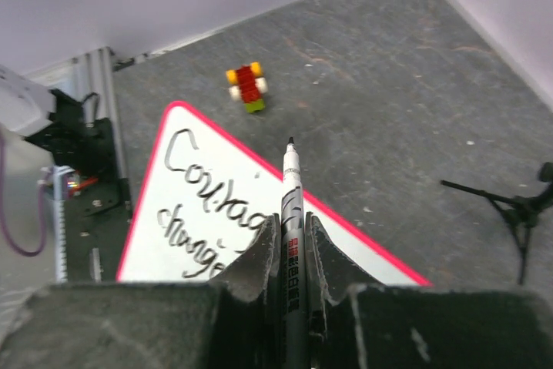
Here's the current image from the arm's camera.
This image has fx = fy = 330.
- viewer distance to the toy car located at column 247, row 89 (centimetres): 58
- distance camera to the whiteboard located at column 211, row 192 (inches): 14
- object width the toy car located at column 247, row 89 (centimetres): 7
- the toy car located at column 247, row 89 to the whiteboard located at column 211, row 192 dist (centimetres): 29
